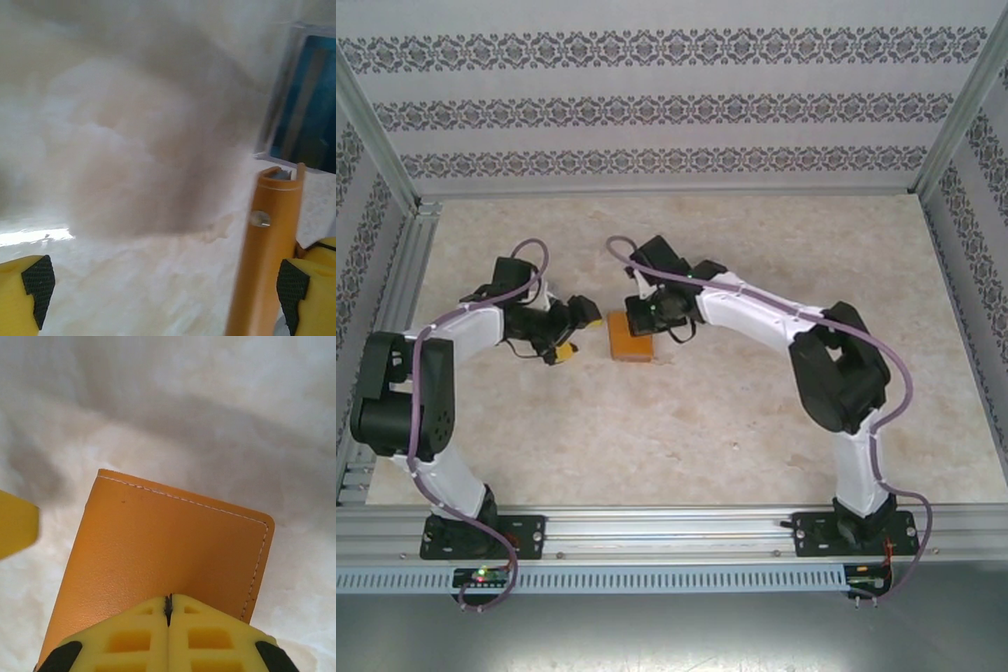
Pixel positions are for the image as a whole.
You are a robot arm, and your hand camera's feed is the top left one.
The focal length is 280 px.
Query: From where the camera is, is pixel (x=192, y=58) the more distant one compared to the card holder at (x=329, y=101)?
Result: Nope.
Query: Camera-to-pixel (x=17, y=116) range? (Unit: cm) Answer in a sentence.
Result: In this image, the depth of pixel (x=17, y=116) is roughly 9.2 cm.
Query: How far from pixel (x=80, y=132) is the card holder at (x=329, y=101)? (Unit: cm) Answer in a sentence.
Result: From the card holder at (x=329, y=101) to pixel (x=80, y=132) it is 18.2 cm.
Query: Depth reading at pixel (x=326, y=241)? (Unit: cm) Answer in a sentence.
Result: The distance between the camera and pixel (x=326, y=241) comes out to 14.1 cm.
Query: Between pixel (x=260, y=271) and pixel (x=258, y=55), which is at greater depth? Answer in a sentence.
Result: When pixel (x=260, y=271) and pixel (x=258, y=55) are compared by camera distance, the farther is pixel (x=258, y=55).
